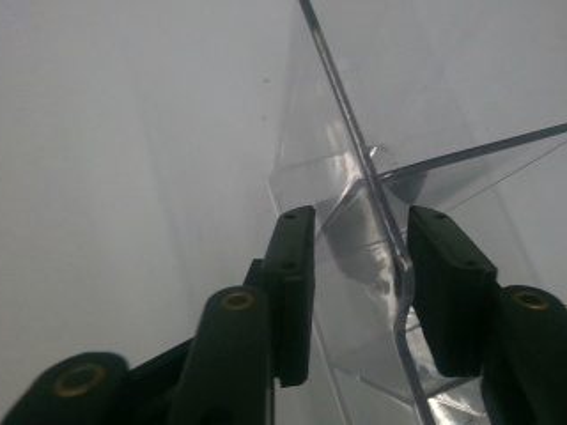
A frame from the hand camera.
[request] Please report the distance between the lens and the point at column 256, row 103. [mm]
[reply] Approx. 181 millimetres
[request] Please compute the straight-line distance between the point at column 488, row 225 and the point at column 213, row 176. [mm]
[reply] Approx. 130 millimetres
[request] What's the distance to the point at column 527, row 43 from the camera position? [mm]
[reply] Approx. 214 millimetres
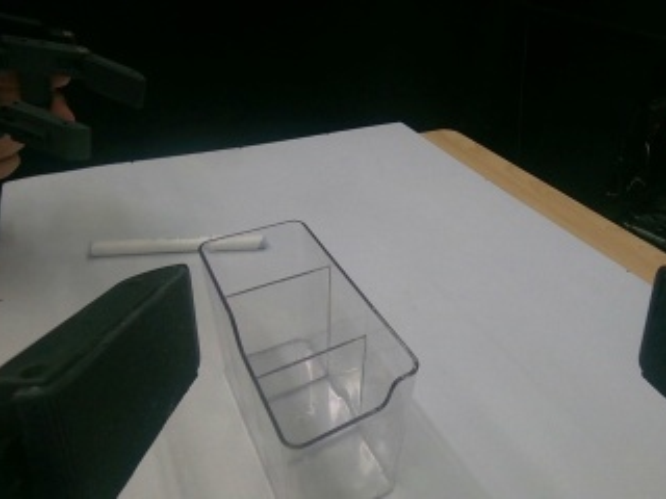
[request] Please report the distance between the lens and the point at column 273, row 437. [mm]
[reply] Approx. 185 millimetres
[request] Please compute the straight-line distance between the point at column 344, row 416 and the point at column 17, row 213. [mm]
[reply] Approx. 382 millimetres
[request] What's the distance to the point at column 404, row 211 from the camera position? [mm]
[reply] Approx. 487 millimetres
